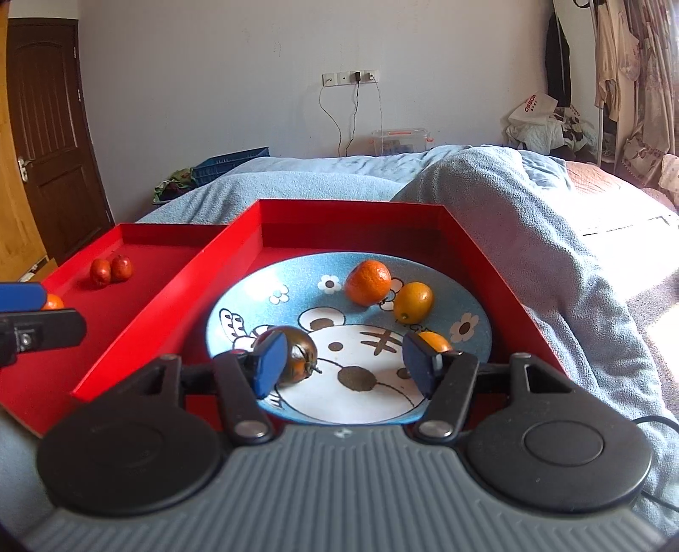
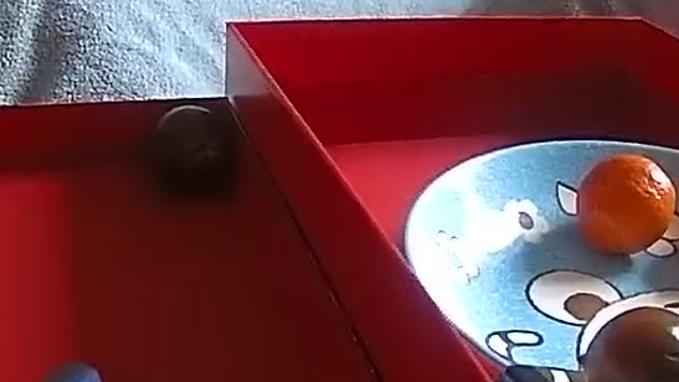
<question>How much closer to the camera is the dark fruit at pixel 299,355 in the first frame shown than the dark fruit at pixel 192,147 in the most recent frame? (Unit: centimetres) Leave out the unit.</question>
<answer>21</answer>
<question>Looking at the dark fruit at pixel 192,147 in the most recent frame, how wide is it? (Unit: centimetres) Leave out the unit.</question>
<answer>4</answer>
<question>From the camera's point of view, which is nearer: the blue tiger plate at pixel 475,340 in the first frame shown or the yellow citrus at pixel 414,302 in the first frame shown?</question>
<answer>blue tiger plate</answer>
